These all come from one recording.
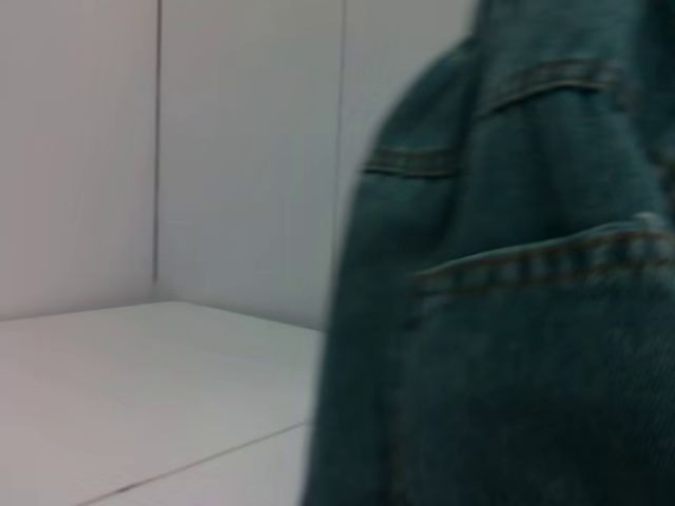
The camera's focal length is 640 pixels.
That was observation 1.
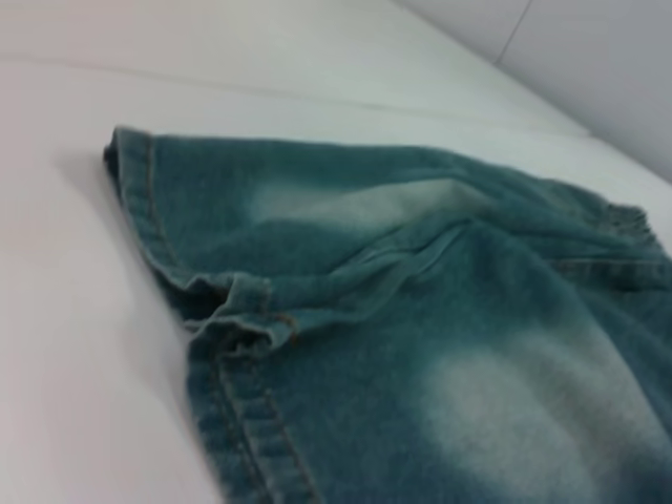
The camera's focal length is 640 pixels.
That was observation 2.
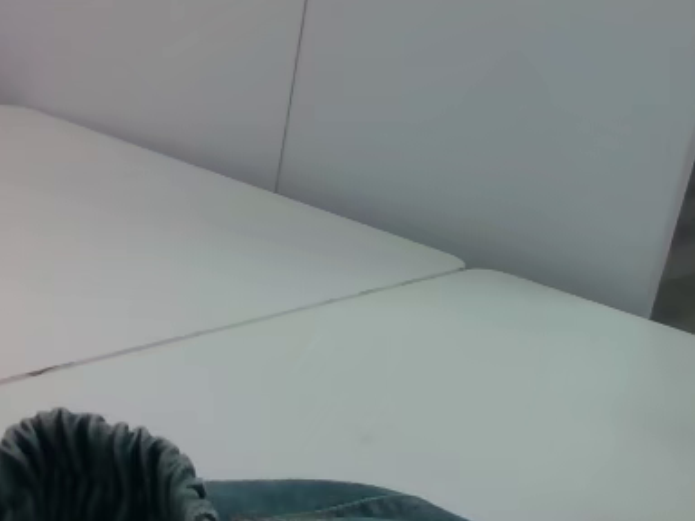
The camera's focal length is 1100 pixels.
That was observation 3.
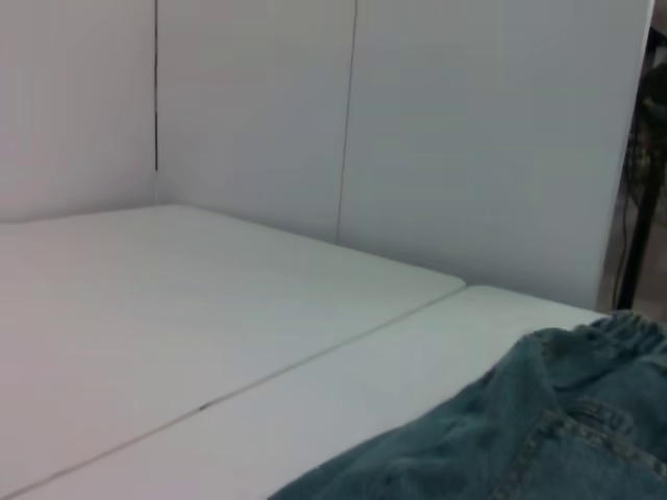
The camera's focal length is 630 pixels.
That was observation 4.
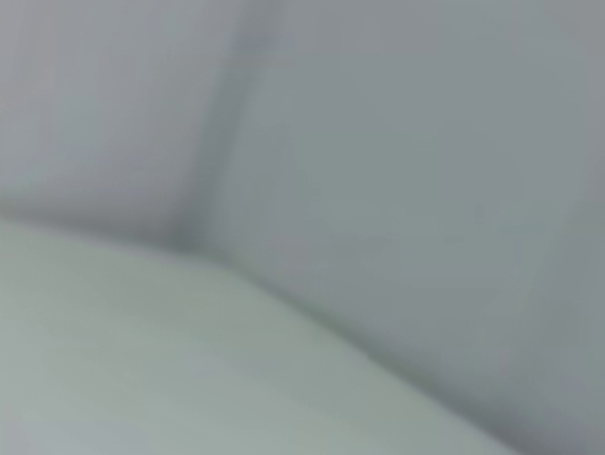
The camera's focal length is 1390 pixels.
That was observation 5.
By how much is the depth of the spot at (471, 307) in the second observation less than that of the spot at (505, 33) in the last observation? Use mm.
815 mm.
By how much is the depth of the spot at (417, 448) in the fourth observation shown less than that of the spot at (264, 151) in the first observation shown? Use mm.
626 mm.
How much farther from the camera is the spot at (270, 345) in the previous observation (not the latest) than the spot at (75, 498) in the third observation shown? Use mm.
301 mm.
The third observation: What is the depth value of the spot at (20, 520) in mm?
277 mm.
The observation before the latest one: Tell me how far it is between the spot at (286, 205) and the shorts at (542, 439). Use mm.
689 mm.
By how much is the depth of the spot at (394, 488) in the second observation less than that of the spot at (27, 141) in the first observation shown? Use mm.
708 mm.
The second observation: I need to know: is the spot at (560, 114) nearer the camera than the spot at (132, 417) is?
No.
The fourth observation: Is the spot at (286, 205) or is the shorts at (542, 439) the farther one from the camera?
The spot at (286, 205).
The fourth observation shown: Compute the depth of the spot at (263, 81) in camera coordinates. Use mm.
1009 mm.
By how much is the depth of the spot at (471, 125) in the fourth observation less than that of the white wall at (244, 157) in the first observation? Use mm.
195 mm.
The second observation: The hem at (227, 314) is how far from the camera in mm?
258 mm.
